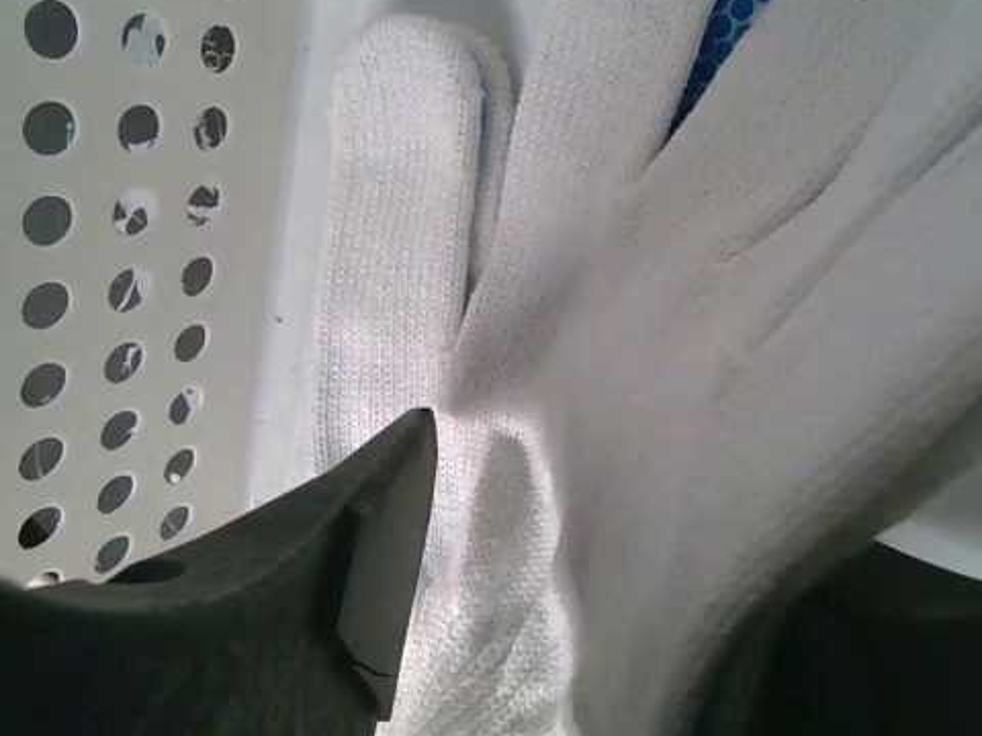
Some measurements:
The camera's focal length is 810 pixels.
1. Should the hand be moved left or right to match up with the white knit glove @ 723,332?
right
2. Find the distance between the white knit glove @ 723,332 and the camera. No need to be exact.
115 mm
